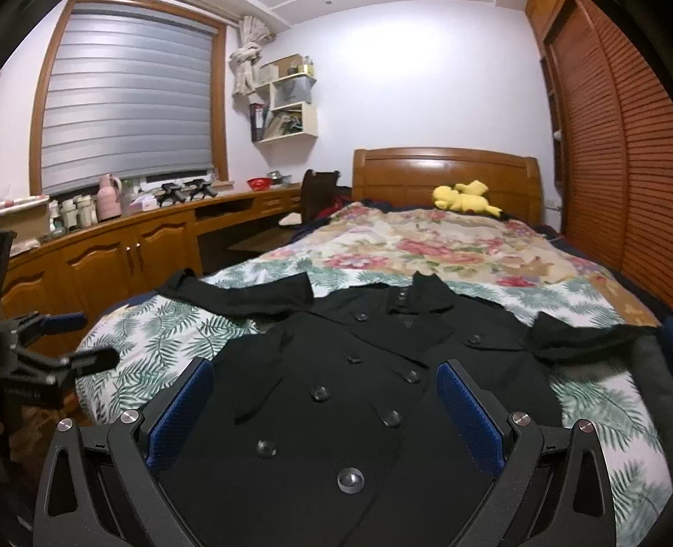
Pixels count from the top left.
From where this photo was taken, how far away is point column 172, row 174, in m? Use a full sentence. Along the camera's viewing axis, point column 172, row 174 is 1.504 meters out.
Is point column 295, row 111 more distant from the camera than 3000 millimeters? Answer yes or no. no
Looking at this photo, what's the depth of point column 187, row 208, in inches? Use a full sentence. Point column 187, row 208 is at a depth of 46.9 inches.
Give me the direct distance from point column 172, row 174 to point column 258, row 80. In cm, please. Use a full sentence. The distance of point column 172, row 174 from point column 258, row 80 is about 128.3 centimeters.
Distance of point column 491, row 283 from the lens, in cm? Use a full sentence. Along the camera's viewing axis, point column 491, row 283 is 67.3 centimeters out.
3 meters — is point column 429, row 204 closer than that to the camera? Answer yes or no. yes
